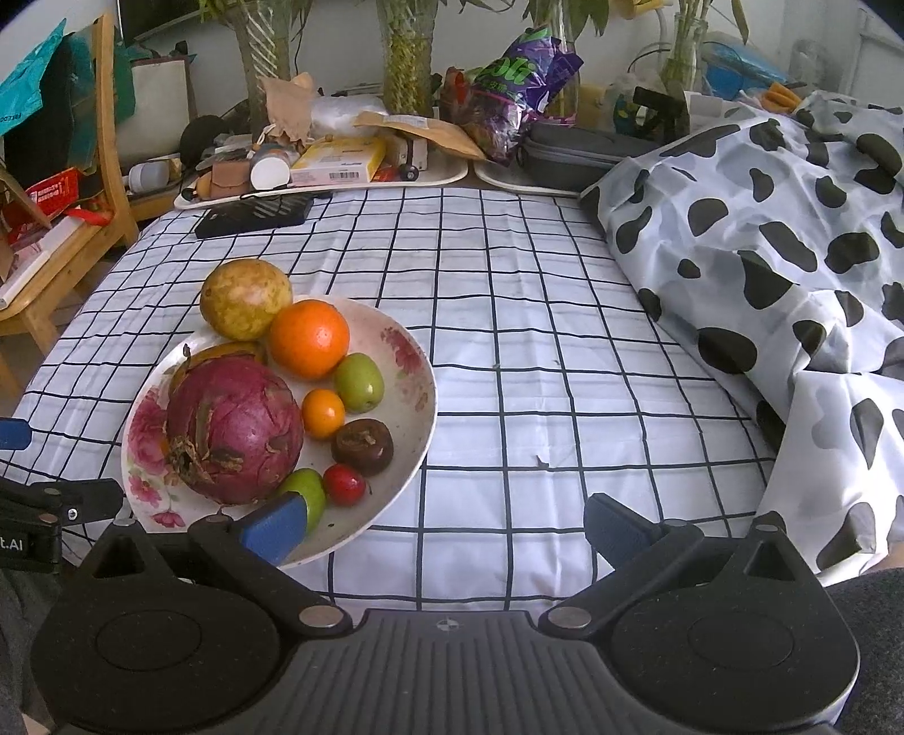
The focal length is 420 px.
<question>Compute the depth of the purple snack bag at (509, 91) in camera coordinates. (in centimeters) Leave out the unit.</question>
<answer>43.7</answer>
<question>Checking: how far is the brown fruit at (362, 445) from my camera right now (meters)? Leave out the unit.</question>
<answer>0.216</answer>
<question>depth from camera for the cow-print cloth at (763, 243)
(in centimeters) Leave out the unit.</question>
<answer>28.9</answer>
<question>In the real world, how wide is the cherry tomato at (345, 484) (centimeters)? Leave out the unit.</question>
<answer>2.3</answer>
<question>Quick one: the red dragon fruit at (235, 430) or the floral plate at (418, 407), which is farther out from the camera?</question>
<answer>floral plate</answer>
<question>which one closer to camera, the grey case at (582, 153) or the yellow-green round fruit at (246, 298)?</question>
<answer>yellow-green round fruit</answer>
